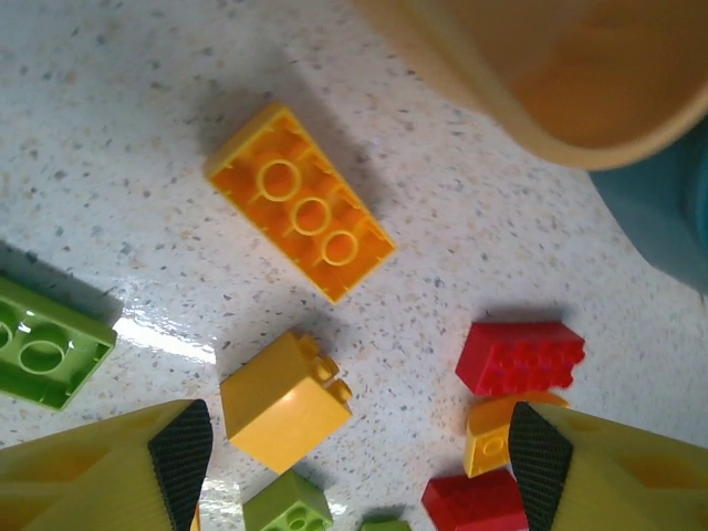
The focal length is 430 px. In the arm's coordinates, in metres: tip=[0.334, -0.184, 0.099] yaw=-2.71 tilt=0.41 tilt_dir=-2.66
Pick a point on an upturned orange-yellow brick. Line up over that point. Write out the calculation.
Upturned orange-yellow brick: pixel (300, 216)
Spot straight below the gripper: (271, 262)
Error right in the image ≈ 0.009 m
Error up in the image ≈ 0.024 m
Image right, in the arm's axes = (cos(yaw), sin(yaw)) = (cos(-2.71), sin(-2.71)) = (-0.908, -0.418)
Image up, in the arm's axes = (-sin(yaw), cos(yaw)) = (0.418, -0.908)
Move = error right * image right + error up * image up = 0.009 * (-0.908, -0.418) + 0.024 * (0.418, -0.908) = (0.002, -0.026) m
Goal = tip + move = (0.334, -0.184) + (0.002, -0.026) = (0.336, -0.210) m
Length of the move = sqrt(0.002^2 + (-0.026)^2) = 0.026 m
Already lined up (within 0.02 m)? 0.026 >= 0.02, so no
